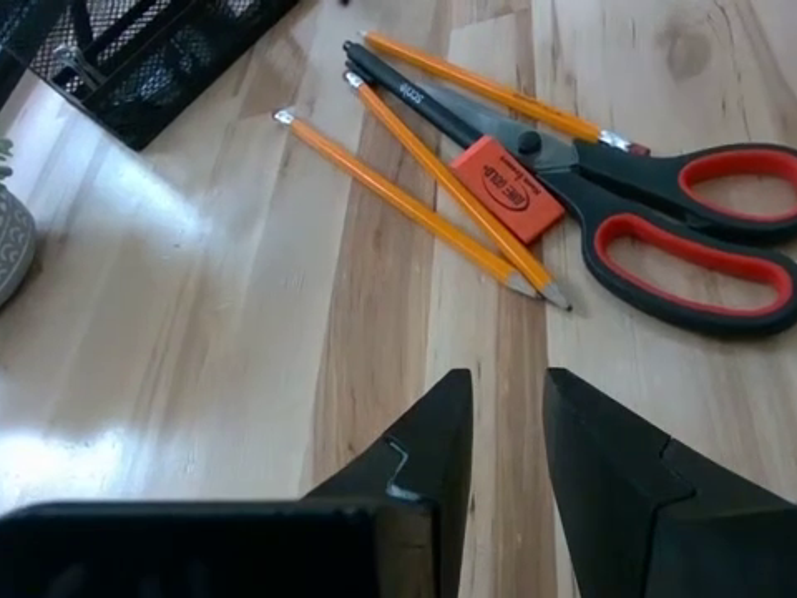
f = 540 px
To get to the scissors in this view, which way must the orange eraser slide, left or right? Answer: right
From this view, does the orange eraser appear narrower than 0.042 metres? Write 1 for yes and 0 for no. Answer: 1
